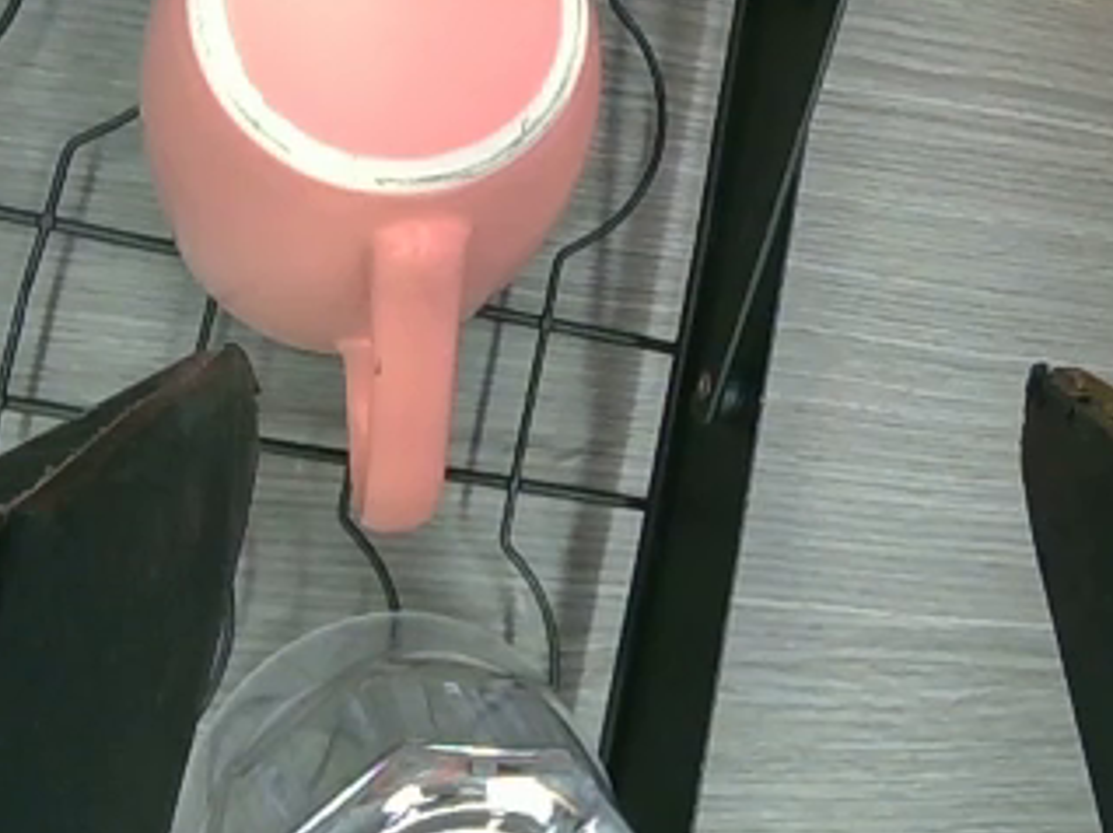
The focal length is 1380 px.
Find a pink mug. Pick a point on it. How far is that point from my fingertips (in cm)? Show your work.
Where the fingertips would meet: pixel (634, 396), depth ≈ 14.9 cm
Pink mug: pixel (369, 64), depth ≈ 19.7 cm
Ahead = object depth - fingertip depth = 19.7 - 14.9 = 4.8 cm
Right of the fingertips ≈ -3.9 cm
Down from the fingertips ≈ -4.2 cm
Distance = √(ahead² + right² + down²) = √(4.8² + (-3.9)² + (-4.2)²) = 7.5 cm
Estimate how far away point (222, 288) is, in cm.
24.9
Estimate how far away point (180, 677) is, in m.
0.127
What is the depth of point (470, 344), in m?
0.315
